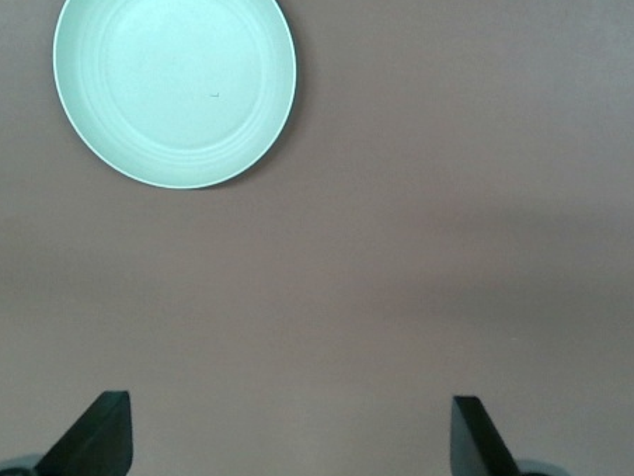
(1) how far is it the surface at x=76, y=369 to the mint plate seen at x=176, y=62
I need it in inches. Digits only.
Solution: 14.2
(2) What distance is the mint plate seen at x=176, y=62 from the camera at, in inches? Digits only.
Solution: 20.5
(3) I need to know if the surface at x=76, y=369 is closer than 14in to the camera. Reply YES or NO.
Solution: NO
